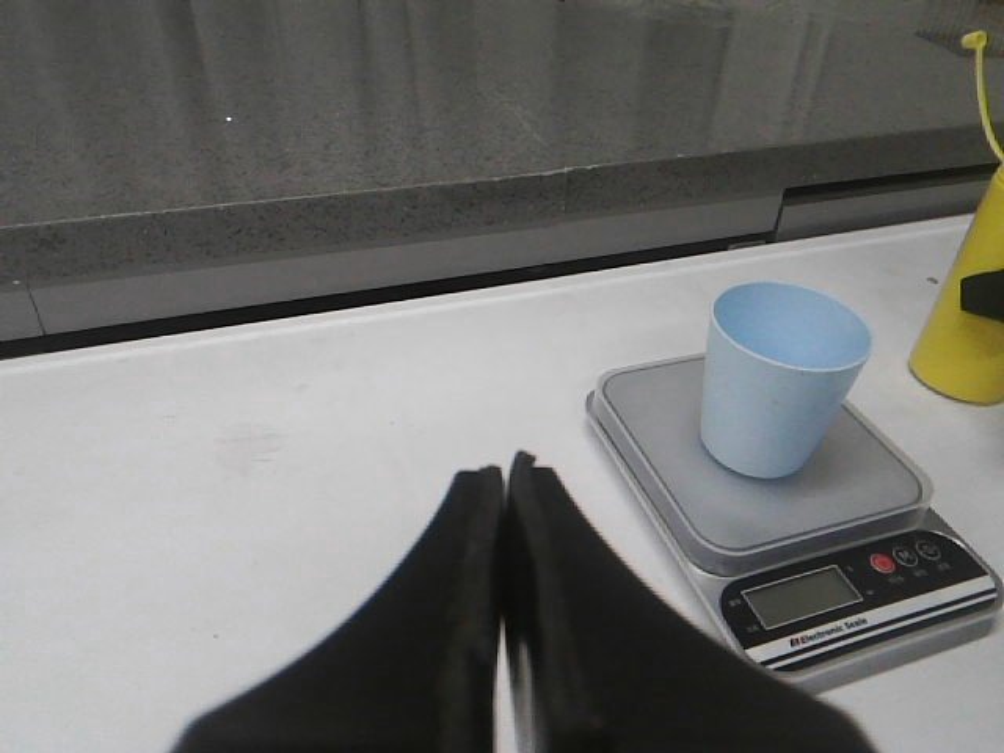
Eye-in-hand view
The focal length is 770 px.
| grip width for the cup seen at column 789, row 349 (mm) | 66 |
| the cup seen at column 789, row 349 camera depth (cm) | 41.8 |
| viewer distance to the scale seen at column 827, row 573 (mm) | 379 |
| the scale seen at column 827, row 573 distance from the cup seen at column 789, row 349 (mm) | 116 |
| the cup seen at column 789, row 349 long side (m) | 0.103 |
